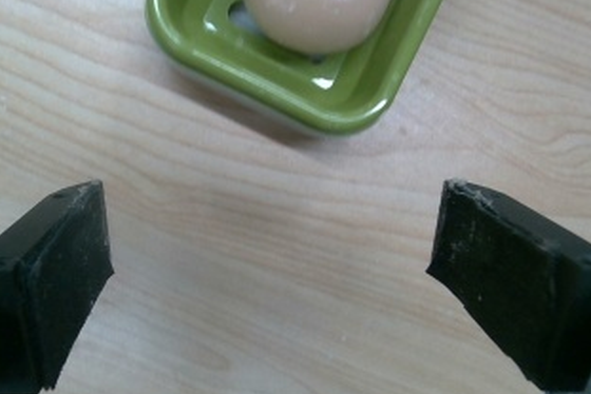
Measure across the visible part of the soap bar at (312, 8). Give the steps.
True size ≈ 4.7 cm
Opposite edges: (247, 8), (384, 8)
Size in pixels = 384 − 247 = 137 px
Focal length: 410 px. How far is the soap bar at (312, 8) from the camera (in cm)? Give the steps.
Depth = focal length × true size / size in pixels = 410 × 4.7 / 137 = 14.1 cm
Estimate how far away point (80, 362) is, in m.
0.185
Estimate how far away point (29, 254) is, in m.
0.064
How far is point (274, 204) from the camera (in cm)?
18.2
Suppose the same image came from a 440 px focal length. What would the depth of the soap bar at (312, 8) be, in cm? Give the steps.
Depth = focal length × true size / size in pixels = 440 × 4.7 / 137 = 15.1 cm
